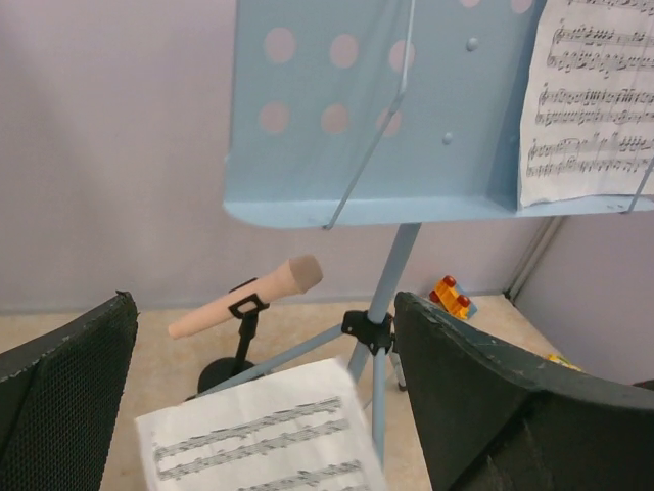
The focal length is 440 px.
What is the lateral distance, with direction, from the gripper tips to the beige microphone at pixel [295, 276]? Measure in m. 0.037 m to the right
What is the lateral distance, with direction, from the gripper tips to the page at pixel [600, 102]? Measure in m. 0.273 m to the right
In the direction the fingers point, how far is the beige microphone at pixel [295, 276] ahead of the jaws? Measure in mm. Around 246 mm
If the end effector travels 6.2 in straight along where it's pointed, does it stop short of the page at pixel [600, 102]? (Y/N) Y
